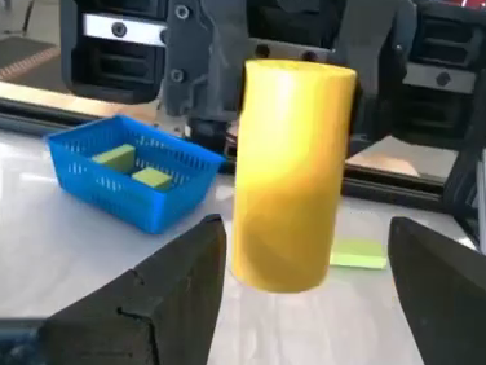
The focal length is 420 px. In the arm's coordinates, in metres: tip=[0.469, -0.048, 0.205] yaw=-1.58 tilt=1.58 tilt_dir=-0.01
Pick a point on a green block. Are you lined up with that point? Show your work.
Green block: at (354, 253)
Where the gripper would land if it went straight down: (301, 261)
Offset right in the picture ≈ 0.113 m
Offset up in the picture ≈ 0.277 m
Picture right, in the arm's axes = (cos(yaw), sin(yaw)) = (cos(-1.58), sin(-1.58)) = (-0.009, -1.000)
Picture up, in the arm's axes = (-sin(yaw), cos(yaw)) = (1.000, -0.009)
Move = offset right × picture right + offset up × picture up = 0.113 × (-0.009, -1.000) + 0.277 × (1.000, -0.009) = (0.276, -0.115) m
New position = tip + move = (0.469, -0.048) + (0.276, -0.115) = (0.745, -0.163) m
Distance to move = √(0.276² + (-0.115)²) = 0.299 m
Lined up (within 0.02 m)? 0.299 ≥ 0.02, so no
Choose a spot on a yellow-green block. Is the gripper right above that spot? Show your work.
Yellow-green block: at (154, 175)
Where the gripper would land if it went straight down: (301, 261)
Offset right in the picture ≈ -0.107 m
Offset up in the picture ≈ 0.317 m
Picture right, in the arm's axes = (cos(yaw), sin(yaw)) = (cos(-1.58), sin(-1.58)) = (-0.009, -1.000)
Picture up, in the arm's axes = (-sin(yaw), cos(yaw)) = (1.000, -0.009)
Move = offset right × picture right + offset up × picture up = -0.107 × (-0.009, -1.000) + 0.317 × (1.000, -0.009) = (0.318, 0.104) m
New position = tip + move = (0.469, -0.048) + (0.318, 0.104) = (0.787, 0.056) m
Distance to move = √(0.318² + 0.104²) = 0.335 m
Lined up (within 0.02 m)? 0.335 ≥ 0.02, so no
